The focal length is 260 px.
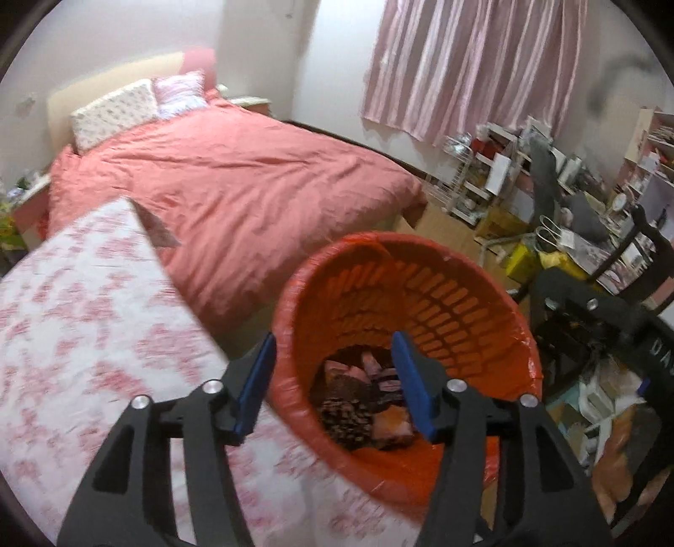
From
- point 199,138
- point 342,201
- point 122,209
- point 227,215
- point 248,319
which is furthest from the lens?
point 199,138

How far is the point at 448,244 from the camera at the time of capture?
1.556 metres

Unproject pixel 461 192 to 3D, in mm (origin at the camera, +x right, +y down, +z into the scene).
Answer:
(964, -650, 1781)

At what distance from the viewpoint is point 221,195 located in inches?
28.56

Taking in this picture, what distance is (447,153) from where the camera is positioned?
1949 millimetres

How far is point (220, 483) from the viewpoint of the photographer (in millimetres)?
39

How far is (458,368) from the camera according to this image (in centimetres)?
32.6

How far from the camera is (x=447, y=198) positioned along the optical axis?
1968 mm

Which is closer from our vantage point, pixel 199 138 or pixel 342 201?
pixel 342 201

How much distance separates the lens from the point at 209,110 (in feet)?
4.628

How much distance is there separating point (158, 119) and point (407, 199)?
5.748 ft

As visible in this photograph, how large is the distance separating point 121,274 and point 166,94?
2.015m

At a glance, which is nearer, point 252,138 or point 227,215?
point 227,215

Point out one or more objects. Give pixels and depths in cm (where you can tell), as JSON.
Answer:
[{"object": "orange slotted waste basket", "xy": [459, 295], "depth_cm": 30.3}, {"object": "pink floral cloth", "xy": [84, 337]}]

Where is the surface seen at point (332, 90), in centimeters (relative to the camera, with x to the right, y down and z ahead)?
(-4.1, -192.4, 220.0)

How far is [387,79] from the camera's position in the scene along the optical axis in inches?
70.30

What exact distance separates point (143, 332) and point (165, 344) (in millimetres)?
25

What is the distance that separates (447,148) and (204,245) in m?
1.822
